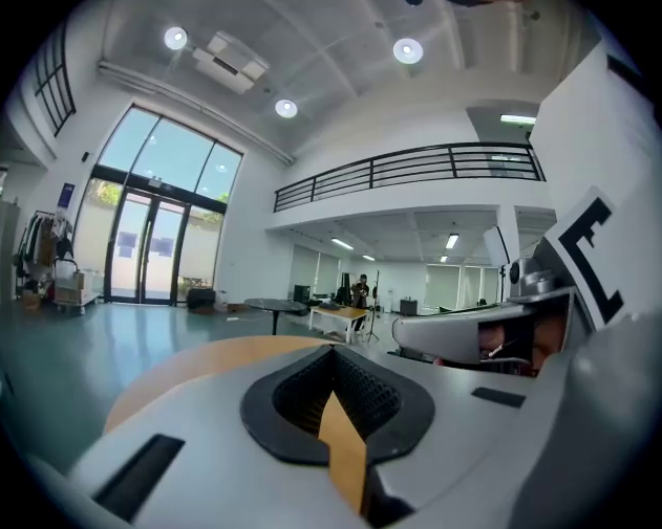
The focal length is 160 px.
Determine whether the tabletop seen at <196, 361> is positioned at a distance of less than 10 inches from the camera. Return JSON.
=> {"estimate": false}
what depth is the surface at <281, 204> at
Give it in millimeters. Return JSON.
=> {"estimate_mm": 4328}
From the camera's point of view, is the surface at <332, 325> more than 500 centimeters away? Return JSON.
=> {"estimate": false}
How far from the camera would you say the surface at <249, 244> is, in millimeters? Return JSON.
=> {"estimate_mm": 4010}
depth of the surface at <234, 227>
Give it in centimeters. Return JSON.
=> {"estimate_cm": 365.9}
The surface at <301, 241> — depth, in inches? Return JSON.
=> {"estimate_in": 219.6}
